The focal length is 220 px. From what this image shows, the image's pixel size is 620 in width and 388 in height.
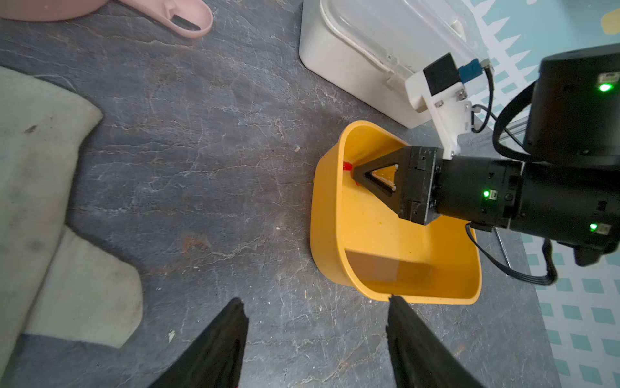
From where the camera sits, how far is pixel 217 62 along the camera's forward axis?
225 mm

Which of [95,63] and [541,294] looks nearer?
[95,63]

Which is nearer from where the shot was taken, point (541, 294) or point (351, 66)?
point (351, 66)

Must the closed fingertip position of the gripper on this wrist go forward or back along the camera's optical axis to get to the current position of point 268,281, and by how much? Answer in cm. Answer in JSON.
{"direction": "forward", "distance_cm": 10.2}

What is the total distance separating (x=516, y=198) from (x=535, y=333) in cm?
55.5

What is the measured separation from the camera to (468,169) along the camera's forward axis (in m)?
0.190

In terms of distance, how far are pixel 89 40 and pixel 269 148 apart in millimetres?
159

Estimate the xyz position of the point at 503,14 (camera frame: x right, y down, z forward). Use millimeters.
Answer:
(403, -343, 455)

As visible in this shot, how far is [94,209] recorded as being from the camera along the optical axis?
0.480ft

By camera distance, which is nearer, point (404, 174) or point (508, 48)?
point (404, 174)

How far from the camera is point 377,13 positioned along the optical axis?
0.231 m

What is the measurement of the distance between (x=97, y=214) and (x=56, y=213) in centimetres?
1.9

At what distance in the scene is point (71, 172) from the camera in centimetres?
13.9

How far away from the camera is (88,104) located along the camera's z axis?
15.1 cm

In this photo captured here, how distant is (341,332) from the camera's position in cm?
22.3

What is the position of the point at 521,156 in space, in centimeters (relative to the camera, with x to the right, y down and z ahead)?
(16.2, -2.3, 16.8)

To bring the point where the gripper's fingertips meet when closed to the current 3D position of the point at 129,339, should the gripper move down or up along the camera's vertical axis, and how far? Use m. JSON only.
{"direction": "down", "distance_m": 0.041}

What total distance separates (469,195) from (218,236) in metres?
0.216

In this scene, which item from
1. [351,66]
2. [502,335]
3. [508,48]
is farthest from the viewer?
[508,48]

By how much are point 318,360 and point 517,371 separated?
0.450 m

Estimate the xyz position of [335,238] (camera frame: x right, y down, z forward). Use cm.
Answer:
(1.9, 3.7, 17.5)

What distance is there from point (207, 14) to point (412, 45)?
22.3cm

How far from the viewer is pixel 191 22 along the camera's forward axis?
197mm

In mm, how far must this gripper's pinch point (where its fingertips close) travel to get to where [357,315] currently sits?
173

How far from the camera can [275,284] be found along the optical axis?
7.85 inches

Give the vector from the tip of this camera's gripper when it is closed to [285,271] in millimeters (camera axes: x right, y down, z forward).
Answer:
(-26, 24, 112)

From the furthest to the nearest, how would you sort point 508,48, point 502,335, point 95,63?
point 508,48
point 502,335
point 95,63
